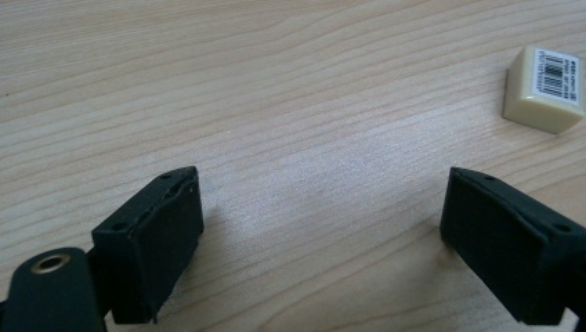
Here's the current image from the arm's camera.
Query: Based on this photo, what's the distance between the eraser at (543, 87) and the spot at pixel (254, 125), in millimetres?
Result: 113 mm
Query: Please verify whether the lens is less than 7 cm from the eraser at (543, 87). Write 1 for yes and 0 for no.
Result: 0
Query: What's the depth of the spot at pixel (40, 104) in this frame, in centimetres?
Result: 12.8 cm
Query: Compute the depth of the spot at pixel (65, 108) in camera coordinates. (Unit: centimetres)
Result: 12.7 cm
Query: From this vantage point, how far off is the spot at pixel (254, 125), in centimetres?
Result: 12.3 cm
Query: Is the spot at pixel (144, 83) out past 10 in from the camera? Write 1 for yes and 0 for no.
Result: 0
